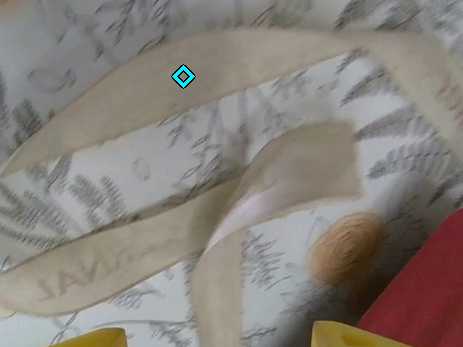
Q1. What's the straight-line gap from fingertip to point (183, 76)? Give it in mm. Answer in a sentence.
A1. The gap is 77 millimetres.

